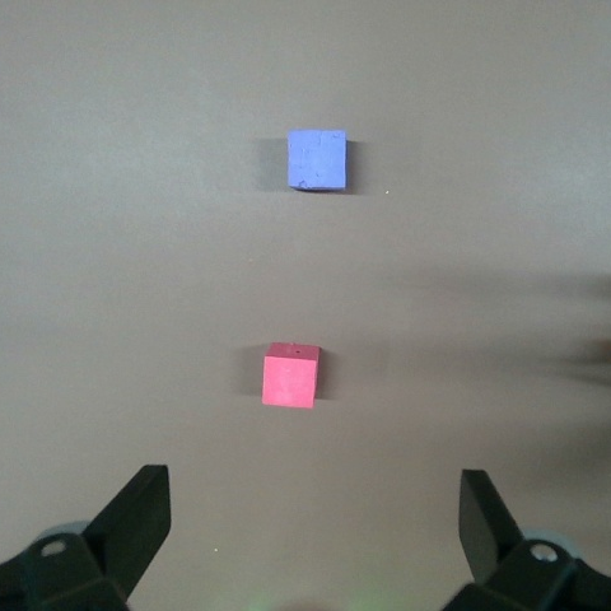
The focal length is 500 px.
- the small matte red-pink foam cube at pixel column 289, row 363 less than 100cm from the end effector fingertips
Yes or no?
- Yes
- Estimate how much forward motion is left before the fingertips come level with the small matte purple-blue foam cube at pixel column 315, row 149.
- 0.373m
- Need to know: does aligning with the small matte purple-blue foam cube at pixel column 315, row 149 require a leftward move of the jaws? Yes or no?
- Yes
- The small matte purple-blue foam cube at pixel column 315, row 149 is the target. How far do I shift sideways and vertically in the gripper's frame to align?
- 0.023m left, then 0.200m up
